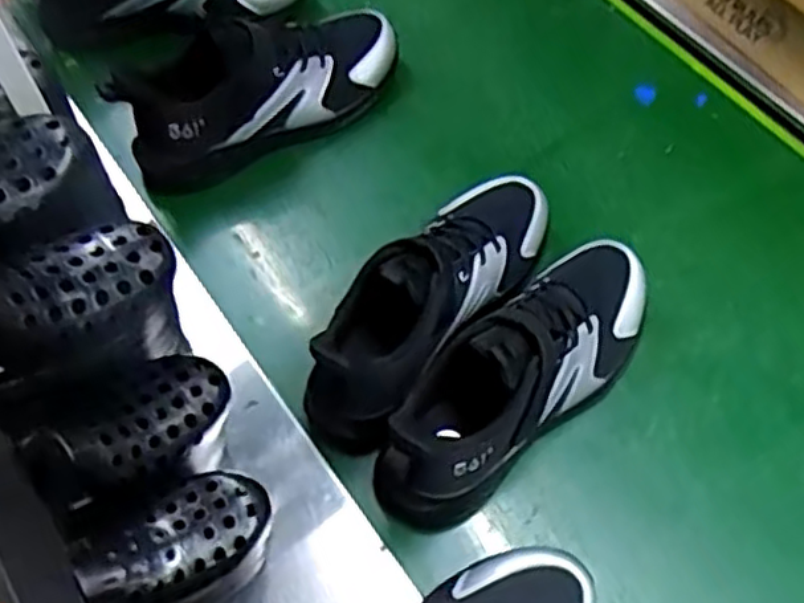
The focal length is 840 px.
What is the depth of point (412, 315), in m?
0.639
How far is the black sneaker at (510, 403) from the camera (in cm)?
65.3
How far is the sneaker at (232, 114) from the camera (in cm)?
81.8
